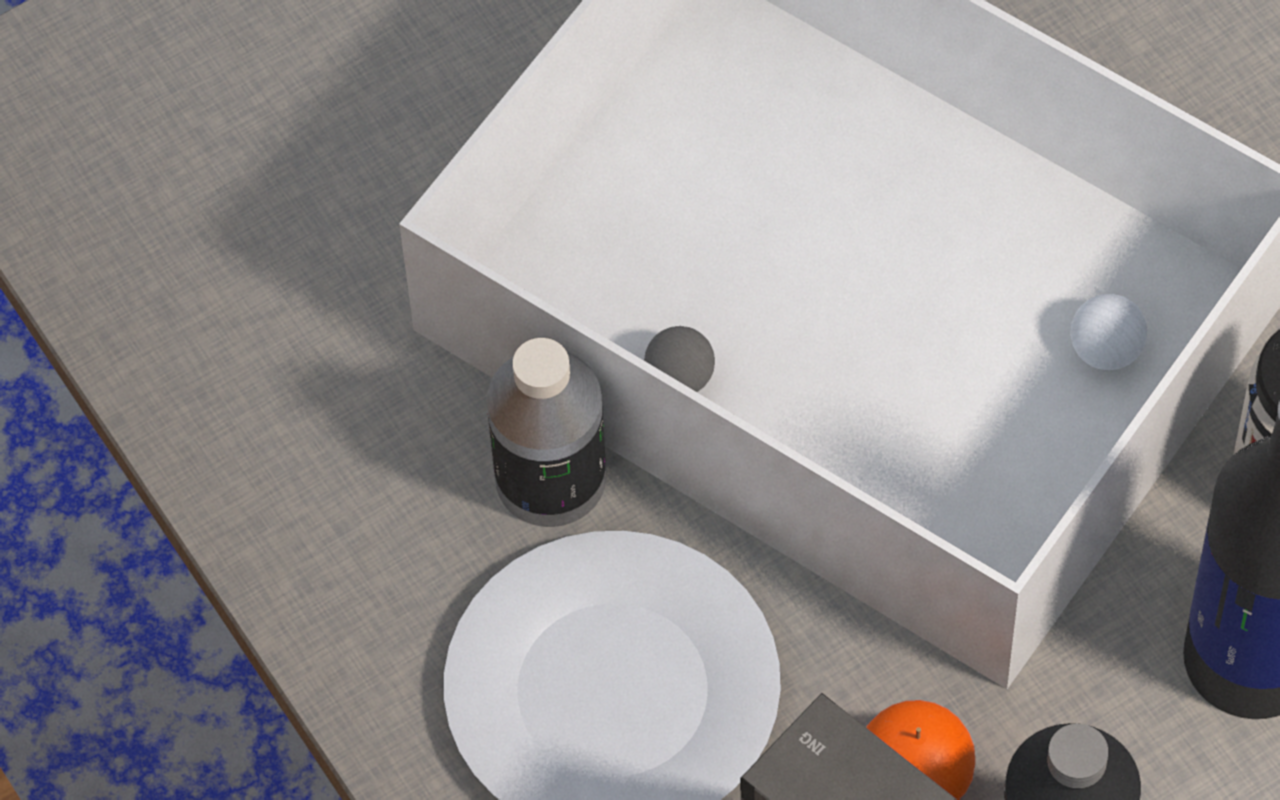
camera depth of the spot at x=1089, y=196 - 264 cm
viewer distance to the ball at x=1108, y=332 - 255 cm
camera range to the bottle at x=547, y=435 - 246 cm
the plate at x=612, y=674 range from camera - 250 cm
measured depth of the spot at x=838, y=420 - 257 cm
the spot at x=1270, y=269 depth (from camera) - 252 cm
